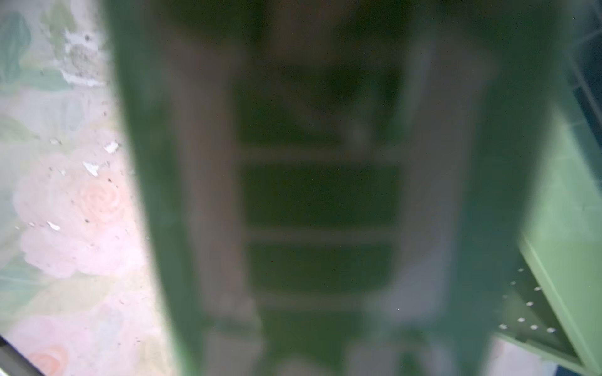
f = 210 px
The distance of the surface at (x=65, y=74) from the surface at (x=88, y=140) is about 61 mm.
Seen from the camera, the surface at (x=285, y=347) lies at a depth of 70 mm.
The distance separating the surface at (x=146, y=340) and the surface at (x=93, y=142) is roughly 182 mm.
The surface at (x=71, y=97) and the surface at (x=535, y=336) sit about 598 mm from each other.
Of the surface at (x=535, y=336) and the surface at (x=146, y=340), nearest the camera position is the surface at (x=146, y=340).
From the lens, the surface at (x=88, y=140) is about 199 mm away.
